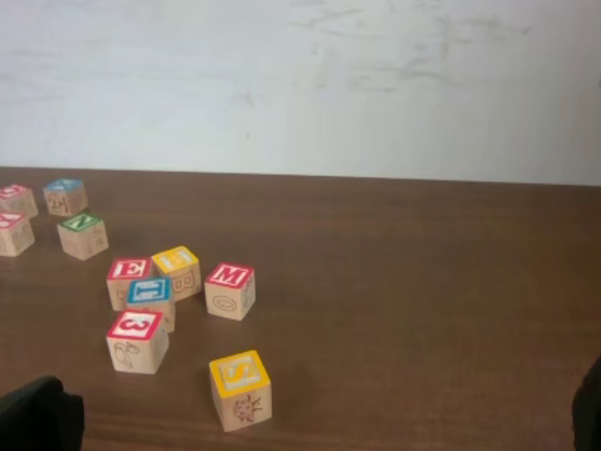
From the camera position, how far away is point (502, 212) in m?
0.543

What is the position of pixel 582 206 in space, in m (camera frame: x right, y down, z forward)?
(0.333, -0.023, 0.561)

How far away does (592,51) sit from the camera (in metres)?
0.535

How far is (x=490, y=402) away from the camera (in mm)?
307

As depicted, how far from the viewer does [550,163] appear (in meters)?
0.604

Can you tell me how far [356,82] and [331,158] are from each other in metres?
0.101

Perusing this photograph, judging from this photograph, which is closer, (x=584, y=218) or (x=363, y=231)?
(x=363, y=231)

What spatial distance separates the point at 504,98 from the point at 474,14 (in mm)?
105

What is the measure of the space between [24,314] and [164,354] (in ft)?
0.428

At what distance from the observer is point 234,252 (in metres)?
0.463

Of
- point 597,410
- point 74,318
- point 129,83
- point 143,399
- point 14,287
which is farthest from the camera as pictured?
point 129,83

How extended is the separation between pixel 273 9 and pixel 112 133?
0.843ft

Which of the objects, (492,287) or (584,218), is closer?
(492,287)

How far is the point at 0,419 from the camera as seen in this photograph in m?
0.072

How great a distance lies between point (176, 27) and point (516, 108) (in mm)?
410

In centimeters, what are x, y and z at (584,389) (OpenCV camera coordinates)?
(5.4, 3.1, 9.0)

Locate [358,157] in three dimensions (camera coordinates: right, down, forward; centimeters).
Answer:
(7.4, -8.7, 61.4)

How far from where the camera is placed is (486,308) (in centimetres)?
39.1

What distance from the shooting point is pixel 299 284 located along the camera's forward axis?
417 millimetres

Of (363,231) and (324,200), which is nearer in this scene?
(363,231)

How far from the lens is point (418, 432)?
28.7 centimetres

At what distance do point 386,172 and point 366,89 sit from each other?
0.110m

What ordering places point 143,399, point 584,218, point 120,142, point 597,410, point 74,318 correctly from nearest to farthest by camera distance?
point 597,410 < point 143,399 < point 74,318 < point 584,218 < point 120,142
